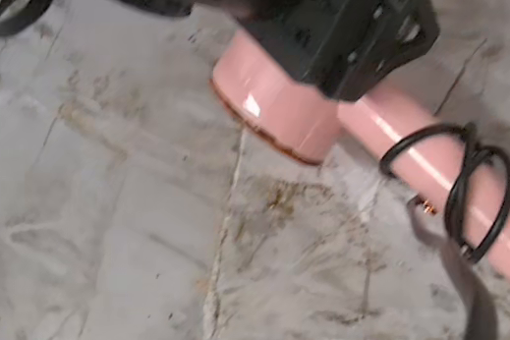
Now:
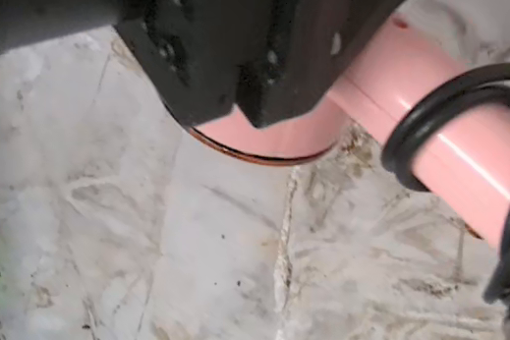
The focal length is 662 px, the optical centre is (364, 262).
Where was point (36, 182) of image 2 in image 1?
out of view
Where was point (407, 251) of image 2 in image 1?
[322, 287]
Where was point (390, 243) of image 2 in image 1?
[308, 281]
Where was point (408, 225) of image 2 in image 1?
[323, 267]
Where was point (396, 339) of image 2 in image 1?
out of view
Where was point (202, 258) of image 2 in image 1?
[137, 295]
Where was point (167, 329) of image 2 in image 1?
out of view
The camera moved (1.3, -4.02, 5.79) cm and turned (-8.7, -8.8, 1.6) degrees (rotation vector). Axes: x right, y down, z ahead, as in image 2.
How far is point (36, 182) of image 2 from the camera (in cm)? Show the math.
In image 1: out of view, so can't triangulate
Depth ~ 42.9 cm
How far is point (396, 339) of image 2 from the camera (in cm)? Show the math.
In image 1: out of view, so can't triangulate
Depth ~ 32.3 cm
